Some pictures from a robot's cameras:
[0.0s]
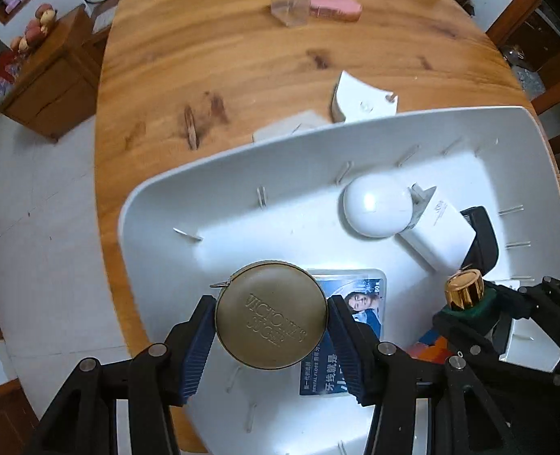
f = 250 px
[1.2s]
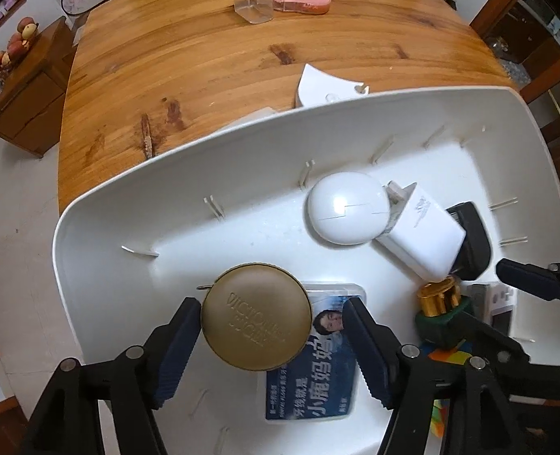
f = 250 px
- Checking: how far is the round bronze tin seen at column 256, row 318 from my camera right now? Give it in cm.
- 10.5 cm.
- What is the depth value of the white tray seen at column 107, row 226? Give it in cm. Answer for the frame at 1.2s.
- 9.8 cm.
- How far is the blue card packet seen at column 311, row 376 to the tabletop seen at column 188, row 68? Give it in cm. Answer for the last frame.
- 25.2 cm.
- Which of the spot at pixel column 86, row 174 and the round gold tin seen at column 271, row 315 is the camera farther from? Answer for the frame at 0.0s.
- The spot at pixel column 86, row 174.
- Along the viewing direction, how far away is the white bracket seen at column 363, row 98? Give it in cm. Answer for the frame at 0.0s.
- 17.4 cm.
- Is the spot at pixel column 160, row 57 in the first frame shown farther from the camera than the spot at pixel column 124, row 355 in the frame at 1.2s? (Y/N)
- Y.
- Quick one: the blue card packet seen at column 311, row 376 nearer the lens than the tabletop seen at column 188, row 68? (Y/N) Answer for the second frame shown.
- Y.
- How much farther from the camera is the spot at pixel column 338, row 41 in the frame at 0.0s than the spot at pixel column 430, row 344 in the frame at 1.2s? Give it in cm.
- 6.5 cm.
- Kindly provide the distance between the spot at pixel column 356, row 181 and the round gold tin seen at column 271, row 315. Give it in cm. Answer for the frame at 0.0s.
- 10.7 cm.
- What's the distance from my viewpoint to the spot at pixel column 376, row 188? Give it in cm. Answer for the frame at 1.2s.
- 14.8 cm.
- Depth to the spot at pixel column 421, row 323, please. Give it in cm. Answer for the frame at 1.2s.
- 14.3 cm.
